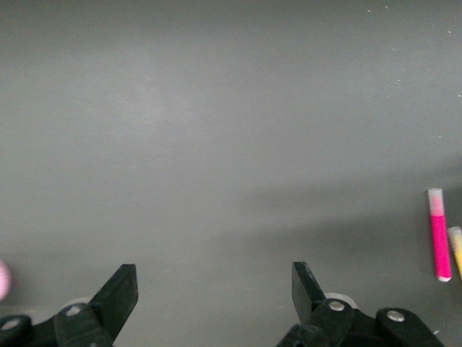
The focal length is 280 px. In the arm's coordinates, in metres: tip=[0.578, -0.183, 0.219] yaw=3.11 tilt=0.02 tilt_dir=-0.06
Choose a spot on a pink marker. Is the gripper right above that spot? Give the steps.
Pink marker: at (435, 194)
Where the gripper would land: (229, 207)
Offset right in the image ≈ 0.282 m
Offset up in the image ≈ 0.012 m
Image right, in the arm's axes = (cos(yaw), sin(yaw)) = (cos(3.11), sin(3.11)) = (-1.000, 0.032)
Image up, in the arm's axes = (-sin(yaw), cos(yaw)) = (-0.032, -1.000)
Move = offset right × image right + offset up × image up = 0.282 × (-1.000, 0.032) + 0.012 × (-0.032, -1.000) = (-0.282, -0.003) m
Target = tip + move = (0.578, -0.183) + (-0.282, -0.003) = (0.296, -0.186) m
Distance to move = √((-0.282)² + (-0.003)²) = 0.282 m
Lined up (within 0.02 m)? 0.282 ≥ 0.02, so no
